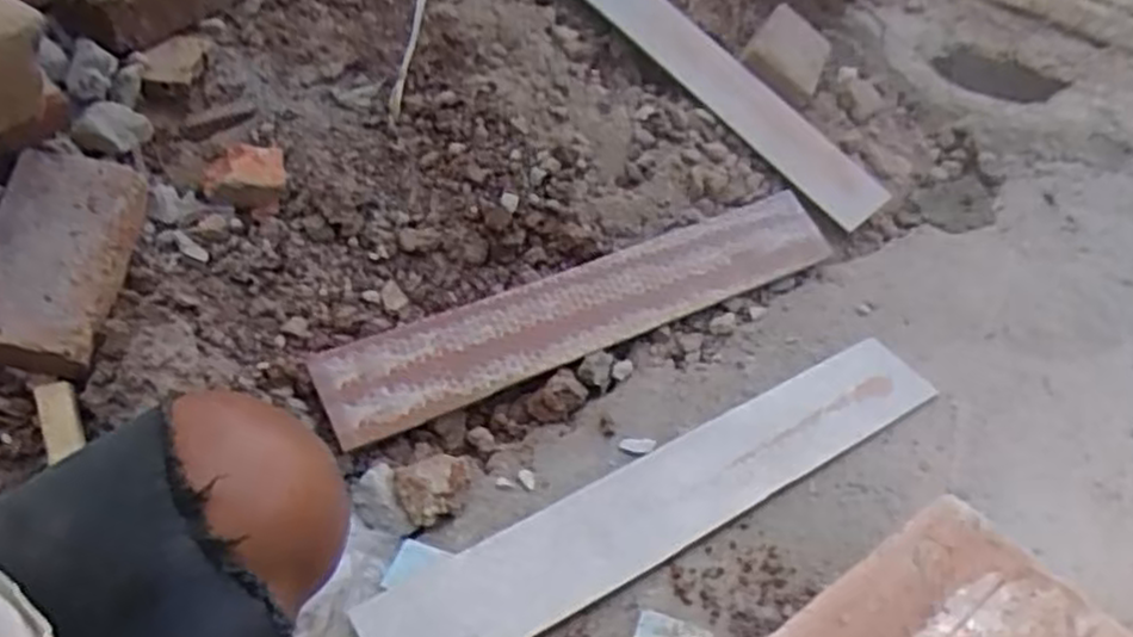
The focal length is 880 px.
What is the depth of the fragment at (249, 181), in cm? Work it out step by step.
Edge pixels: (202, 178), (287, 178)
True span ~ 8.5 cm
Span in pixels = 287 - 202 = 85 px
Distance = focal length * true span / span in pixels = 880 * 8.5 / 85 = 88.0 cm
